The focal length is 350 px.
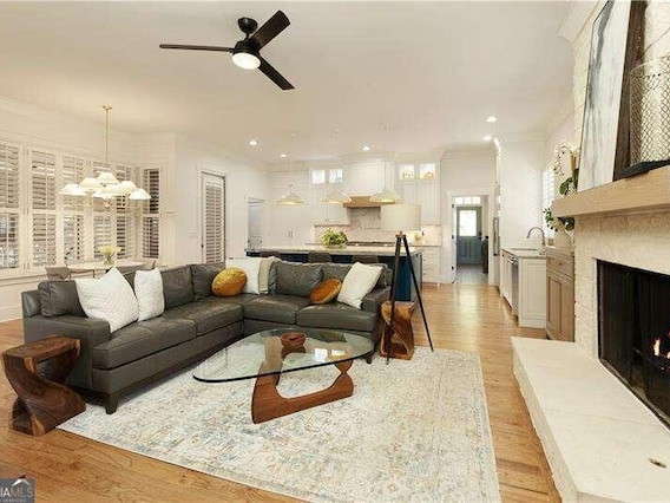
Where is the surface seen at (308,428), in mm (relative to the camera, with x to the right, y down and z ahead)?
(-164, 1100, 2213)

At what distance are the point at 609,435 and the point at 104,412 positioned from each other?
9.69 ft

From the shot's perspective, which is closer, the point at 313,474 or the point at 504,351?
the point at 313,474

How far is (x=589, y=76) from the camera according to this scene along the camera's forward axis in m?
2.46

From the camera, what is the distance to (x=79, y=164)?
574 centimetres

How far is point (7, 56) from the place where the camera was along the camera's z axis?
375 centimetres

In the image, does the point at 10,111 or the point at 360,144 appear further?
the point at 360,144

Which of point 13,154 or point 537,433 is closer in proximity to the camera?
point 537,433

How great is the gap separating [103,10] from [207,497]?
144 inches

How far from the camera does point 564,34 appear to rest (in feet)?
10.3

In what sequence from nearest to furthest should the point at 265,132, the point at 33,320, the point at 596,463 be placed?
the point at 596,463
the point at 33,320
the point at 265,132

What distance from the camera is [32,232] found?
5101 mm

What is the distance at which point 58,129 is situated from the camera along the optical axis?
17.9 feet

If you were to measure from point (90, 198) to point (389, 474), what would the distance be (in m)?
6.21

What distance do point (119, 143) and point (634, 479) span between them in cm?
766

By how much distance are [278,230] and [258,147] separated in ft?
8.96

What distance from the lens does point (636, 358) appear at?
2063mm

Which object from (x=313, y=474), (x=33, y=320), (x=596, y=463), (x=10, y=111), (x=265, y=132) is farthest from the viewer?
(x=265, y=132)

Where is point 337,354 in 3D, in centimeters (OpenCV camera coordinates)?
(2, 73, 250)

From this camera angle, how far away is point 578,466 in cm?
140

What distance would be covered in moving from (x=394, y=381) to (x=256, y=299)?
5.95 feet

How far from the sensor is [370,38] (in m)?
3.32

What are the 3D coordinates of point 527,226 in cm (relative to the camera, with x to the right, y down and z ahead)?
(354, -47, 646)
